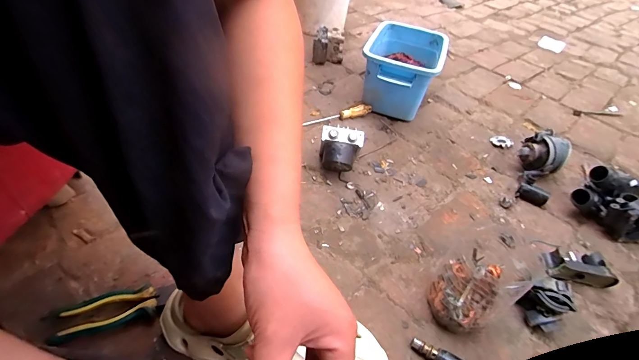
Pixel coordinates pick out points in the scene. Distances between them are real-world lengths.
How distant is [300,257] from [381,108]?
0.736 metres

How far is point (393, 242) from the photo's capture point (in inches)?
24.40

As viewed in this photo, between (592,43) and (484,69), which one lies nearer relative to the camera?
(484,69)

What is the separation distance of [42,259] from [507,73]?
1.408 meters

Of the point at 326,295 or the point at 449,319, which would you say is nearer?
the point at 326,295

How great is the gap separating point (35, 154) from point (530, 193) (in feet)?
2.892

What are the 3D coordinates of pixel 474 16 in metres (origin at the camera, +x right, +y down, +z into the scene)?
(0.793, -0.834, 1.705)

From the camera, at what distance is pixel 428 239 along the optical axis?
62.7 cm

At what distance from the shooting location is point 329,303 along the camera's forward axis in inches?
8.42

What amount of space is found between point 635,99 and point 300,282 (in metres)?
1.460

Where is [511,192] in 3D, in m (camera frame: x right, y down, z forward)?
(0.425, 0.027, 0.738)

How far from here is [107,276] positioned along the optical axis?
19.76 inches

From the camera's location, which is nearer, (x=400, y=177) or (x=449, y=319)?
(x=449, y=319)

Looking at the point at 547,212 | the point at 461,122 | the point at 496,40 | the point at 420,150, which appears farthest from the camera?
the point at 496,40

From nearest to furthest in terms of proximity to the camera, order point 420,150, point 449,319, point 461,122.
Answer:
1. point 449,319
2. point 420,150
3. point 461,122

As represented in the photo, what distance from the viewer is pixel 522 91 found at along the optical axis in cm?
112.5

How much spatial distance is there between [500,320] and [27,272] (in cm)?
71.1

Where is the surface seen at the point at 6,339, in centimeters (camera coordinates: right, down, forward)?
(-19.4, 9.9, 20.7)

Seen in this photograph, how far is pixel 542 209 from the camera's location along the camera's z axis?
0.709m

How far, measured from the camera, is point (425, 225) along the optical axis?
65.3 centimetres

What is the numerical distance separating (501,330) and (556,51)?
1.478 m

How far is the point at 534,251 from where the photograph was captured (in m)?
0.590

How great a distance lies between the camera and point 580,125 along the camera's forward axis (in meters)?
0.978
